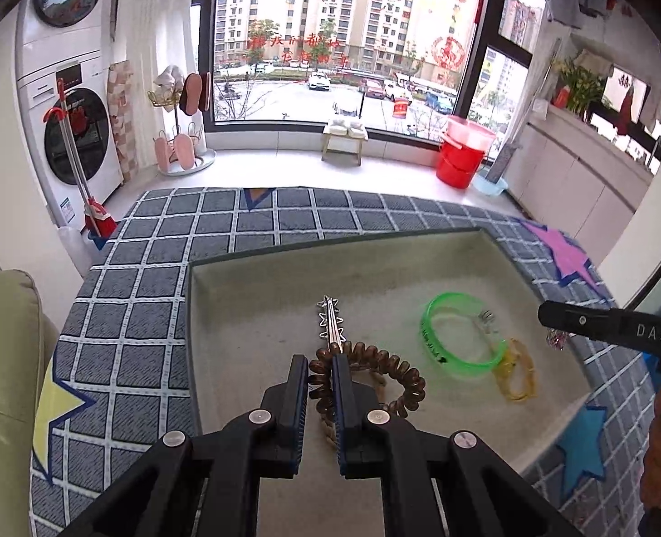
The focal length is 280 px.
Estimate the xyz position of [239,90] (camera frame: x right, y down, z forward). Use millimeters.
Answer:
(-583, -1196, 1516)

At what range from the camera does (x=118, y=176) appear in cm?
124.9

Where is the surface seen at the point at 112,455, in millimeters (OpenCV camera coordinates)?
(-137, 114, 105)

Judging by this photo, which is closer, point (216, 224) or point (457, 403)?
point (457, 403)

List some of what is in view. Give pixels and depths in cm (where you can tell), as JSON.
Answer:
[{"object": "shoe rack", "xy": [182, 130], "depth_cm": 140.6}, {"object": "green bangle", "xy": [436, 344]}, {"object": "pink charm", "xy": [556, 339], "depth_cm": 15.0}, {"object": "brown spiral bracelet", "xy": [391, 371]}, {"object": "beige felt tray", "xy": [255, 307], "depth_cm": 20.1}, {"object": "spiky silver clip", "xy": [330, 319], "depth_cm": 19.9}]

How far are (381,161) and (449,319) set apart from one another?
5.978ft

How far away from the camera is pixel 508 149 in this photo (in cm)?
161.9

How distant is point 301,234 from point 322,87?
175.0 cm

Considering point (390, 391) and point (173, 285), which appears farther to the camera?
point (173, 285)

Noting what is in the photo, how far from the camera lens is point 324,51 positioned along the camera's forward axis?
1387 mm

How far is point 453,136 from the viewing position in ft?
5.126

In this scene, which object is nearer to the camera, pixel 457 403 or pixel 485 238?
pixel 457 403

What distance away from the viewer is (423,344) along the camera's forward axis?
197 mm

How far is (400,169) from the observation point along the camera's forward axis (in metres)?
1.789

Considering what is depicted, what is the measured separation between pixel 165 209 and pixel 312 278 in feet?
0.657

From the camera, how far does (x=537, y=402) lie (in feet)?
0.547

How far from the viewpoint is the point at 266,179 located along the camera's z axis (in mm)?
1450

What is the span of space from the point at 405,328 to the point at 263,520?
6.55 inches
